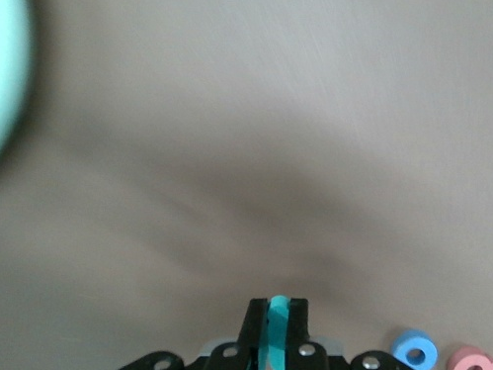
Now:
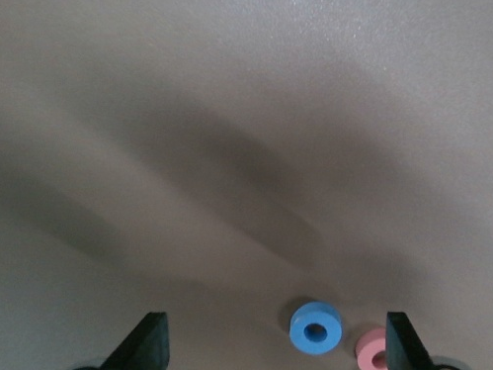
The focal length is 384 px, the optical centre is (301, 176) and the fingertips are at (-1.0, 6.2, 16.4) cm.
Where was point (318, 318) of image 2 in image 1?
[416, 343]
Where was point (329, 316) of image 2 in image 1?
[424, 339]
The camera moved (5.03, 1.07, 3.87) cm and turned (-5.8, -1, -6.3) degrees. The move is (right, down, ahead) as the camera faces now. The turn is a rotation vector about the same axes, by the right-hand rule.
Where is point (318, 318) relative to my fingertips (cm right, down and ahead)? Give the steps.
Same point in image 1: (416, 343)
Lens distortion: small
Corrected for the turn = (416, 343) rotated by (5.8, 1, 6.3) degrees = (402, 311)
Shift in x = 402 - 318 = 84 px
Pixels from centre = 402 - 301 = 101 px
Depth = (focal length * move right - pixels from centre * move ahead) / shift = (384 * 5.03 - 101 * 3.87) / 84 = (1931.52 - 390.87) / 84 = 1540.65 / 84 = 18.3 cm
Right of the camera = (x - centre x) * depth / focal length = (318 - 301) * 18.3 / 384 = 0.8 cm
Down from the camera = (y - centre y) * depth / focal length = (318 - 176) * 18.3 / 384 = 6.8 cm
From the fingertips = (right, down, depth) - fingertips = (0.8, 6.8, 18.3) - (-1.0, 6.2, 16.4) = (1.8, 0.6, 1.9) cm
If I closed now, would that point be between the fingertips? no
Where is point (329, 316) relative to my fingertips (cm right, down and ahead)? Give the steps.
Same point in image 1: (424, 339)
Lens distortion: small
Corrected for the turn = (424, 339) rotated by (5.8, 1, 6.3) degrees = (411, 308)
Shift in x = 411 - 329 = 82 px
Pixels from centre = 411 - 301 = 110 px
Depth = (focal length * move right - pixels from centre * move ahead) / shift = (384 * 5.03 - 110 * 3.87) / 82 = (1931.52 - 425.7) / 82 = 1505.82 / 82 = 18.4 cm
Right of the camera = (x - centre x) * depth / focal length = (329 - 301) * 18.4 / 384 = 1.3 cm
Down from the camera = (y - centre y) * depth / focal length = (316 - 176) * 18.4 / 384 = 6.7 cm
From the fingertips = (right, down, depth) - fingertips = (1.3, 6.7, 18.4) - (-1.0, 6.2, 16.4) = (2.3, 0.5, 2.0) cm
If I closed now, would that point be between the fingertips? no
